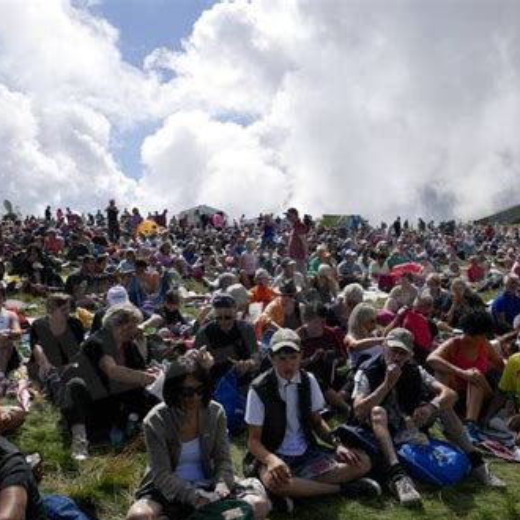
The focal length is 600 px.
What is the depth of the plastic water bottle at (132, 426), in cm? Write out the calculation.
Endpoints: (134, 412), (131, 436)
Actual size: about 25.8 cm
Size in the image = sqrt((134 - 131)^2 + (436 - 412)^2) = 24 px
Depth = focal length * actual size / size in the image = 600 * 25.8 / 24 = 645.0 cm
